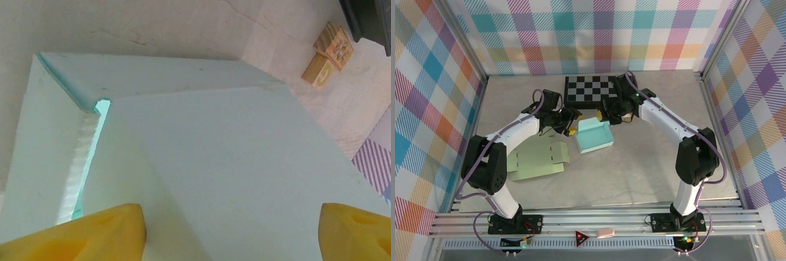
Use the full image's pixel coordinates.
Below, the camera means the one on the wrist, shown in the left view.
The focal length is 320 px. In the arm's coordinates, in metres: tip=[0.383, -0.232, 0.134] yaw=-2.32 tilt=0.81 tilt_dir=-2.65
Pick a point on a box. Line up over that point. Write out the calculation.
Box: pixel (217, 138)
Going straight down, the gripper lands at: (199, 189)
Gap right in the image: about 0.026 m
Gap up in the image: about -0.011 m, ignoring height (the point only appears above the landing spot because of the viewpoint)
Image right, in the arm's axes = (cos(yaw), sin(yaw)) = (cos(-2.32), sin(-2.32)) = (-0.681, -0.732)
Image up, in the arm's axes = (-sin(yaw), cos(yaw)) = (0.732, -0.681)
Move = gap right * image right + gap up * image up = 0.026 * (-0.681, -0.732) + (-0.011) * (0.732, -0.681) = (-0.026, -0.012) m
Target = tip + move = (0.383, -0.232) + (-0.026, -0.012) = (0.357, -0.244) m
Distance to move = sqrt((-0.026)^2 + (-0.012)^2) = 0.029 m
Lined up to begin with (within 0.02 m)? 0.029 >= 0.02, so no
